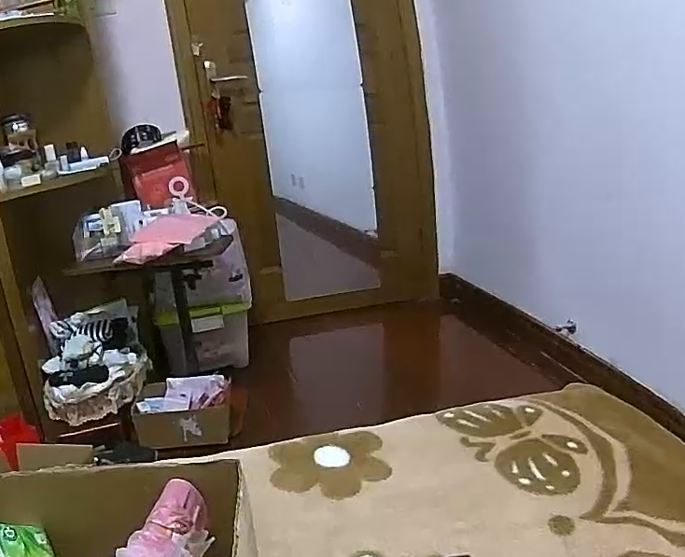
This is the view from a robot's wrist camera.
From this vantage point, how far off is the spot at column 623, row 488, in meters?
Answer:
approx. 0.47 m
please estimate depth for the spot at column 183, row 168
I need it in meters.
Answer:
approx. 1.76 m
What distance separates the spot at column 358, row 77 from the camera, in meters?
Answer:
approx. 2.09 m
